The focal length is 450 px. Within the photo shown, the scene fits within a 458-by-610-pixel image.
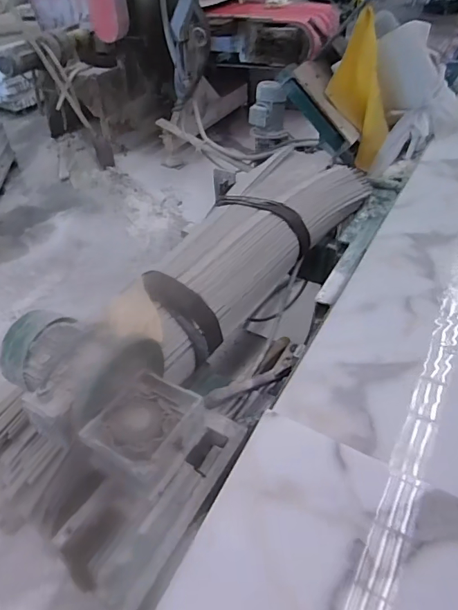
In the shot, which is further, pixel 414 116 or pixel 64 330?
pixel 414 116

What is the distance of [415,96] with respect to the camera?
142.3 cm

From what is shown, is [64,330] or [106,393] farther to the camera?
[64,330]

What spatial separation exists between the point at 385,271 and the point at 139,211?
1.811 meters

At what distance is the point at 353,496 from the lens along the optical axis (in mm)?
603

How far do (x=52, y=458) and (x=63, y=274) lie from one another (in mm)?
1579

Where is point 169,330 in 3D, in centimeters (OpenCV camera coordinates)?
(-13.2, 5.5, 99.4)

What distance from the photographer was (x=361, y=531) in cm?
57.5

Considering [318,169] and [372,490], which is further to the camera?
[318,169]

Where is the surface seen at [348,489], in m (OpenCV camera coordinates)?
(0.155, 0.241, 0.610)

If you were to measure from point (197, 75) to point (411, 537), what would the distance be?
2587 millimetres

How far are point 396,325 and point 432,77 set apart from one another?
96.5 cm

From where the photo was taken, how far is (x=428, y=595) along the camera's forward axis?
1.696ft

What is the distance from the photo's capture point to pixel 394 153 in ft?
4.772

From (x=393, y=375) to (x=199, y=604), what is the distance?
1.476 ft

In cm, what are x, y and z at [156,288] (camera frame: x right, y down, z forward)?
(-17.1, -3.9, 103.6)

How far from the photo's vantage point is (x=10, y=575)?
49.57 inches

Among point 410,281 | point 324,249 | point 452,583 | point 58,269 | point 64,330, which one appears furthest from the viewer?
point 58,269

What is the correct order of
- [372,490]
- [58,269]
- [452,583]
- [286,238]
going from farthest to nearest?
[58,269] > [286,238] > [372,490] > [452,583]

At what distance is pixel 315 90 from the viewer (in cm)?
144.1

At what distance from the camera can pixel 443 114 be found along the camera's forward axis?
1.412m

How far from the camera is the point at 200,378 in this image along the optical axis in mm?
1108

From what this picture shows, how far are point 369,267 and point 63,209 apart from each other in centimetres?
217.9
